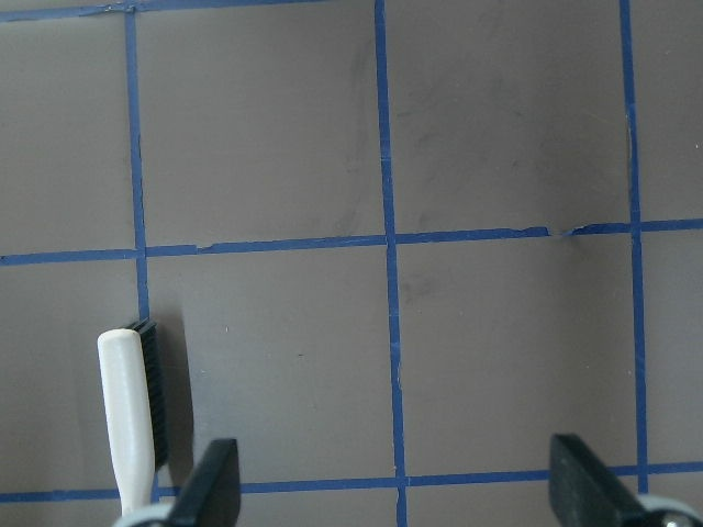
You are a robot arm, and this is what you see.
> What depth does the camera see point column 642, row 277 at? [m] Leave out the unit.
0.491
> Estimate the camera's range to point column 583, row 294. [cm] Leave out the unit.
49.2
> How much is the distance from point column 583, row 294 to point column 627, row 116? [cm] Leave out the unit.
17.6
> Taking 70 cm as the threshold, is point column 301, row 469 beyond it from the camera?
No.
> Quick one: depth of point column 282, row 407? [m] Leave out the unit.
0.499
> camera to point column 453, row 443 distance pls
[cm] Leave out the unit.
49.8
